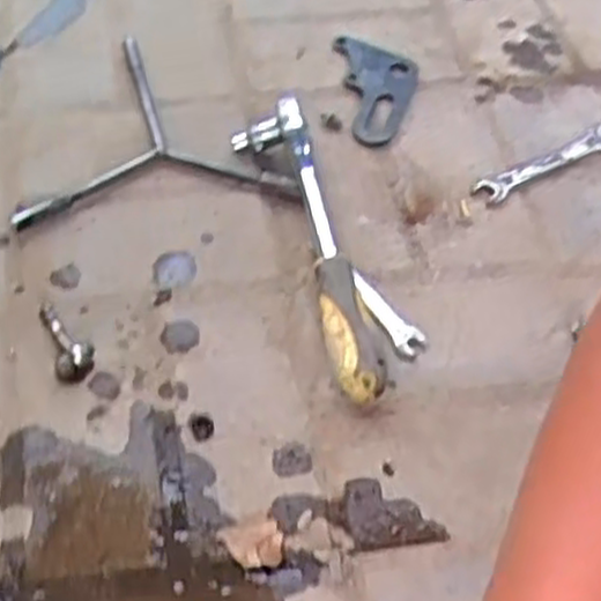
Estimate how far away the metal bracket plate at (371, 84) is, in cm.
79.2
